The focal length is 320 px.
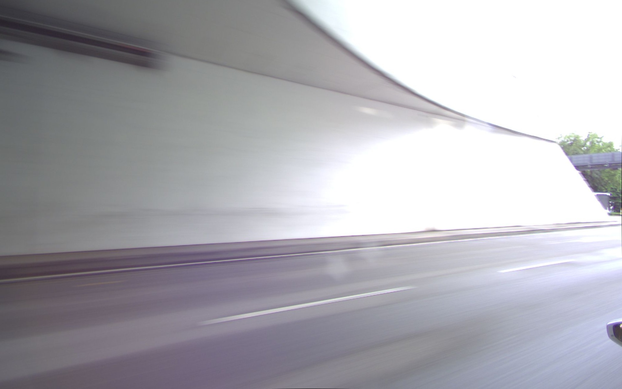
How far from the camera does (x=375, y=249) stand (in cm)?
817

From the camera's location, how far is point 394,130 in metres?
12.5

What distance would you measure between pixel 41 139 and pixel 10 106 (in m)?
0.78

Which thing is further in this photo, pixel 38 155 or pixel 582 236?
pixel 582 236

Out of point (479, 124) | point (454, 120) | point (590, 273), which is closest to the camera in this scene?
point (590, 273)

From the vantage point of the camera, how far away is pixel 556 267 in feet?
21.6

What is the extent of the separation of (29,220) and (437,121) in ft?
45.3

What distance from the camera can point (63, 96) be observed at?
23.1ft

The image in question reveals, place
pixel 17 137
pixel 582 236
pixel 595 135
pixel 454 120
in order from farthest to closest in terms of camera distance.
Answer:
pixel 595 135, pixel 454 120, pixel 582 236, pixel 17 137

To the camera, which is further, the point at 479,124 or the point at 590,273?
the point at 479,124

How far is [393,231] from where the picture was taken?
34.8ft

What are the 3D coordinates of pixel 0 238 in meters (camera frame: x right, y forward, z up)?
(-6.42, 6.54, -0.82)

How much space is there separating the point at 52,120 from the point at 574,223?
2313 centimetres

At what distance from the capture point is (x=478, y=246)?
9099 mm

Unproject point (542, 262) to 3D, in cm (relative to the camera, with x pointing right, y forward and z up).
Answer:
(513, 713, -141)

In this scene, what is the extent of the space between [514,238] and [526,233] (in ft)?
5.31

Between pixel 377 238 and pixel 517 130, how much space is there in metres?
12.6

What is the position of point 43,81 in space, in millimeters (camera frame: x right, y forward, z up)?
(-5816, 6875, 2392)

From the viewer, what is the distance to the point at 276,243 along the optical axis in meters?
8.37

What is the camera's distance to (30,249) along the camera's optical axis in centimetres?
631

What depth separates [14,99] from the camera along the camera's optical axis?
660 centimetres

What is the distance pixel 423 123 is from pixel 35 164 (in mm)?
12563

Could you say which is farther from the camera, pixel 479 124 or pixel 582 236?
pixel 479 124
